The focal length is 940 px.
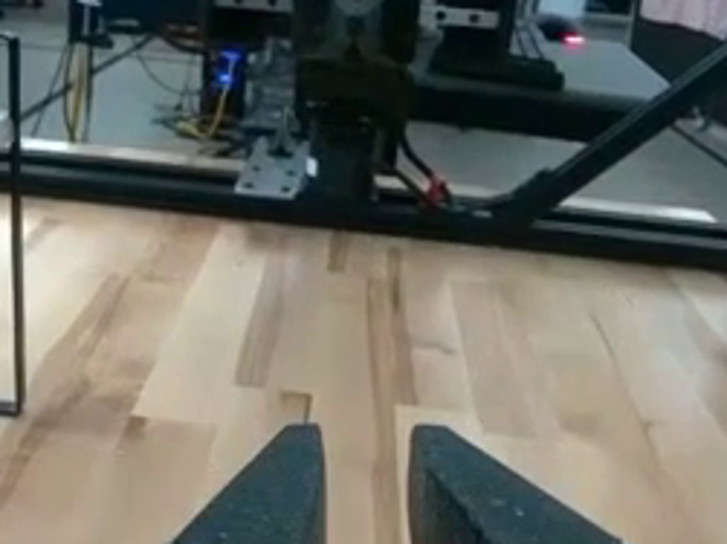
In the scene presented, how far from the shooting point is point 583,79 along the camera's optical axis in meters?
1.199

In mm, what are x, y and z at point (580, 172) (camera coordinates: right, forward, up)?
(166, 746, 77)

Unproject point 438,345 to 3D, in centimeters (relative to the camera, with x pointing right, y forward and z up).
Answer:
(4.4, 57.5, -4.5)

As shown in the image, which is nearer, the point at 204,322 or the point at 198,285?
the point at 204,322

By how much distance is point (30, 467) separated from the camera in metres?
0.402

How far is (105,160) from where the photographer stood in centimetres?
80.1

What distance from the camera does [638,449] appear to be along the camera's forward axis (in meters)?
0.487

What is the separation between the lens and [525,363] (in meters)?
0.568

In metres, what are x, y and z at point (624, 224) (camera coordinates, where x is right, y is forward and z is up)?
(0.213, 0.796, 0.039)

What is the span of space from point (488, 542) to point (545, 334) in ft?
1.798

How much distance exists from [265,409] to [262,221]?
30.2 centimetres

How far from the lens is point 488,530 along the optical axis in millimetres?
78

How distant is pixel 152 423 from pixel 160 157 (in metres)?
0.438

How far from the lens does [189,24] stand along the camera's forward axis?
1.167 meters

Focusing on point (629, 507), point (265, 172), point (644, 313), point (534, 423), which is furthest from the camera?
point (265, 172)

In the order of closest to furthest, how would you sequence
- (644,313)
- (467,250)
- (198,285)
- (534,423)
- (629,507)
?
(629,507) < (534,423) < (198,285) < (644,313) < (467,250)

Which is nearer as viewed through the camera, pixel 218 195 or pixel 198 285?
pixel 198 285

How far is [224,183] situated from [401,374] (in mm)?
309

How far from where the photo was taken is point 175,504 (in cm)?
39.2

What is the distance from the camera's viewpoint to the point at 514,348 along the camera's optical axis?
1.917 ft

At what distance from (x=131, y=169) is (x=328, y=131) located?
0.177 m

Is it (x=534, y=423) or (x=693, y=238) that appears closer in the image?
(x=534, y=423)

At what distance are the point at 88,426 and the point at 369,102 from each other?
38.2cm
